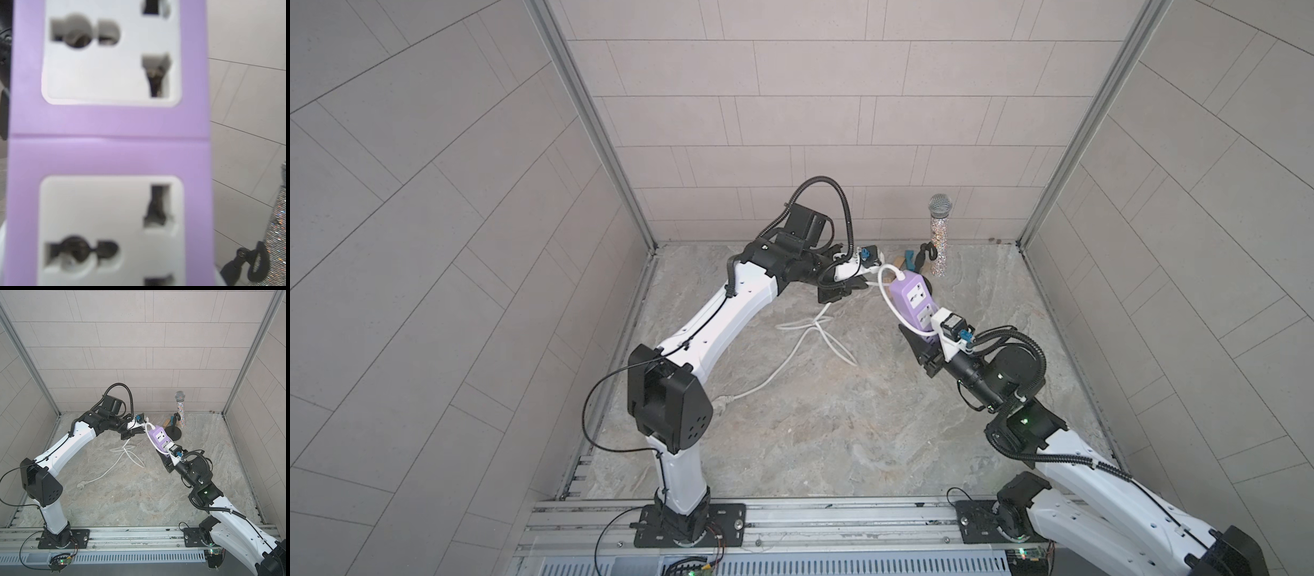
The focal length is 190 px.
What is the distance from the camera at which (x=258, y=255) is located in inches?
12.24

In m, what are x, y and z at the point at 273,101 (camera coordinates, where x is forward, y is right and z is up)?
(0.499, 0.278, 0.082)

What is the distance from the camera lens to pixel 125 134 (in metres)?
0.054

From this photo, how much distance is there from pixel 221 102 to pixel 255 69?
0.088 metres

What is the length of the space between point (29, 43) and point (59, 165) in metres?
0.033

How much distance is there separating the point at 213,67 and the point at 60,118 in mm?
551

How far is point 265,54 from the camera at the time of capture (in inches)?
19.62

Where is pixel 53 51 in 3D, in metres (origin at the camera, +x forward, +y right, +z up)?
(0.052, -0.025, 0.024)

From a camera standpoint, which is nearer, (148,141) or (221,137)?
(148,141)

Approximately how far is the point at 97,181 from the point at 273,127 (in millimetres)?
542

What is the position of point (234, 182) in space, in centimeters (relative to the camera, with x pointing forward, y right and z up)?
(54.3, 22.6, -9.7)

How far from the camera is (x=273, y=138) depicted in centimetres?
50.6

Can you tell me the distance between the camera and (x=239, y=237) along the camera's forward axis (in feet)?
1.798

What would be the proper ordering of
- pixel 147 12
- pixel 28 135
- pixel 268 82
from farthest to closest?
pixel 268 82, pixel 147 12, pixel 28 135

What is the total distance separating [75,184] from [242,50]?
0.562 meters

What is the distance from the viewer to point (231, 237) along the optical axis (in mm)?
557

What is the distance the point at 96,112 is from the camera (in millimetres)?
52

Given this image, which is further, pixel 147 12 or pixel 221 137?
pixel 221 137

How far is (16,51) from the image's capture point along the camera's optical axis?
0.049 meters

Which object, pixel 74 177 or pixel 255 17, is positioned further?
pixel 255 17

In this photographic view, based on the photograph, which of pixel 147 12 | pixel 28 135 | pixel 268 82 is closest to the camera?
pixel 28 135

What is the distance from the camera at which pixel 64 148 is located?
0.049m

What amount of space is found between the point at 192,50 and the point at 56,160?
50 millimetres
